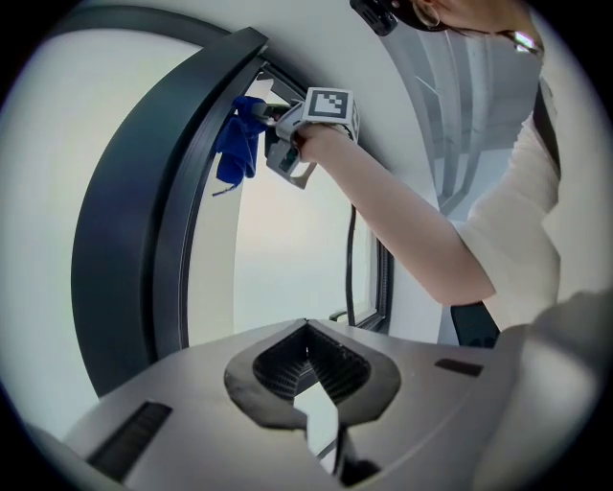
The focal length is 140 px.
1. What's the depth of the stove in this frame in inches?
Can't see any stove
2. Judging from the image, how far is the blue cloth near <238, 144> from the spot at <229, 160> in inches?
1.2
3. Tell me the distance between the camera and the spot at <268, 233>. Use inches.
12.4
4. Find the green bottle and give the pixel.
No green bottle visible
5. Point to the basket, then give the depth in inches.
Not in the image
